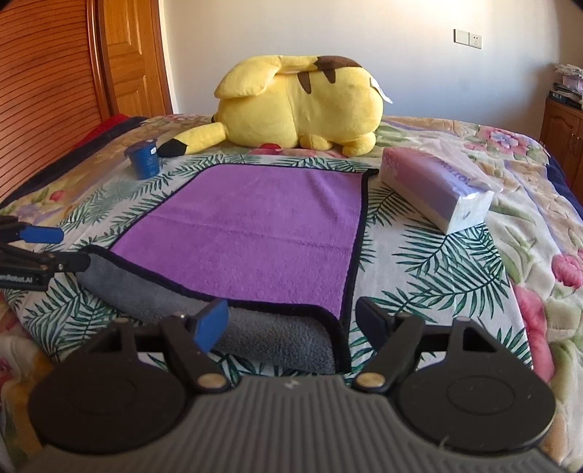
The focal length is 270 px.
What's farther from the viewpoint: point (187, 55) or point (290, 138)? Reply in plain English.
The farther one is point (187, 55).

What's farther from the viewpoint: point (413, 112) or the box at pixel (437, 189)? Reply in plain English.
The farther one is point (413, 112).

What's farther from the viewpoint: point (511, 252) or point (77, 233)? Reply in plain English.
The farther one is point (77, 233).

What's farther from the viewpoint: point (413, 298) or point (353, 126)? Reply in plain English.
The farther one is point (353, 126).

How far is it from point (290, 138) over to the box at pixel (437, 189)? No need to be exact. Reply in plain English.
Approximately 349mm.

